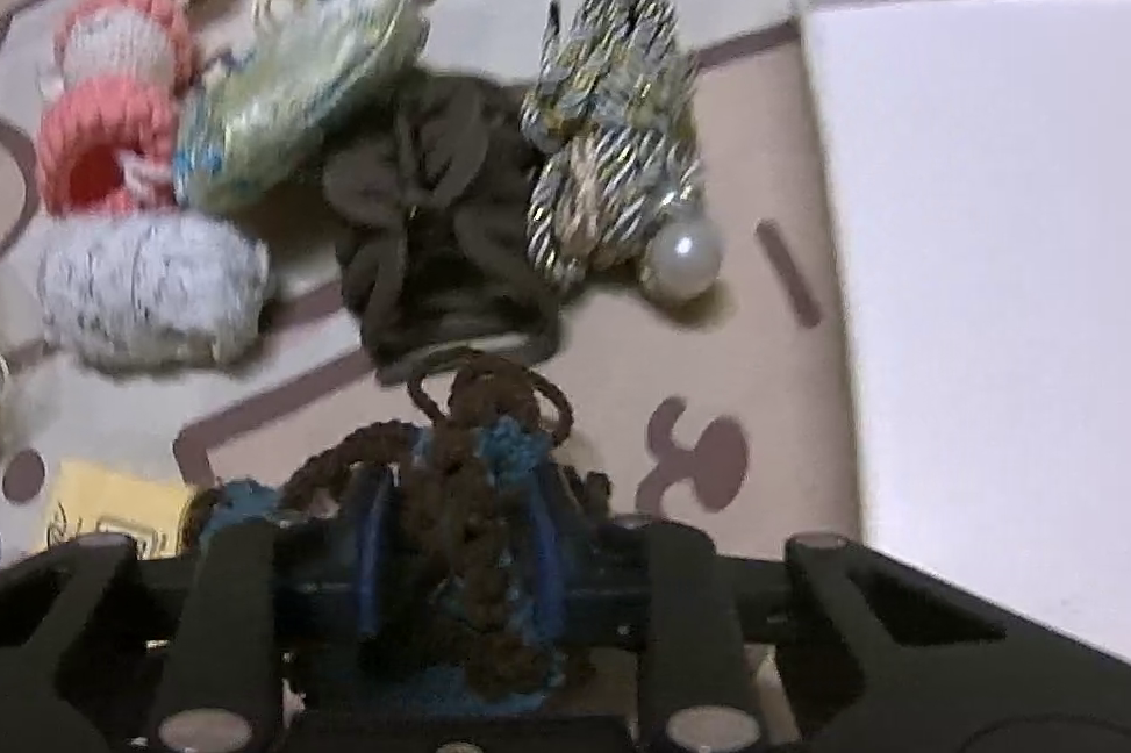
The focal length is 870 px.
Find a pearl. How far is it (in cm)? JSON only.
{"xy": [682, 258], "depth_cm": 20.9}
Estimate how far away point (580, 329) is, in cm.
23.4
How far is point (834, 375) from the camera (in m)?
0.207
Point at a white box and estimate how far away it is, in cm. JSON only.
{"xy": [1086, 207], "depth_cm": 19.8}
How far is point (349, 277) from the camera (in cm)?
23.5
